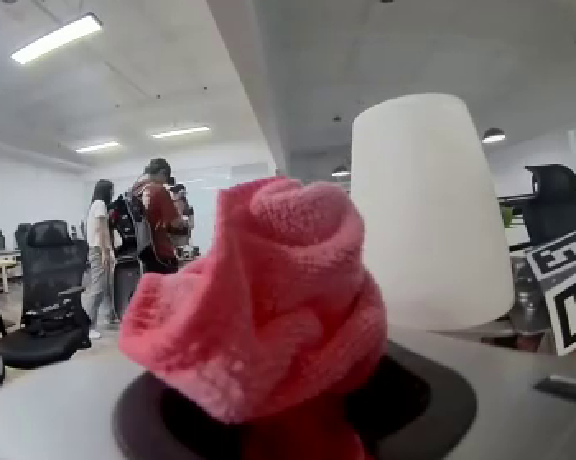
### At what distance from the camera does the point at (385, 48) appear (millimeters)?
2961 millimeters.

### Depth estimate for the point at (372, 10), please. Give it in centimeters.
225.0 centimeters.

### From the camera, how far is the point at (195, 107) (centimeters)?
451.4 centimeters.

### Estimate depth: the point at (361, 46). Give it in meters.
2.956 meters.

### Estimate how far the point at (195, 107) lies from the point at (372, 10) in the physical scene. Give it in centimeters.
375.4 centimeters.

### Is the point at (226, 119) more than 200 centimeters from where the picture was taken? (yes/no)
Yes.

